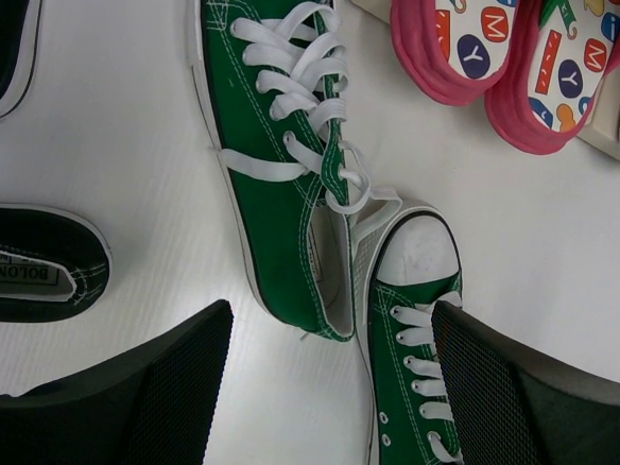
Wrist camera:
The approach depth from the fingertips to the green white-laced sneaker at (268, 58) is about 6 in.
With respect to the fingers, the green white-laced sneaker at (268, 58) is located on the left.
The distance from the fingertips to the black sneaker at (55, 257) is 5 in.
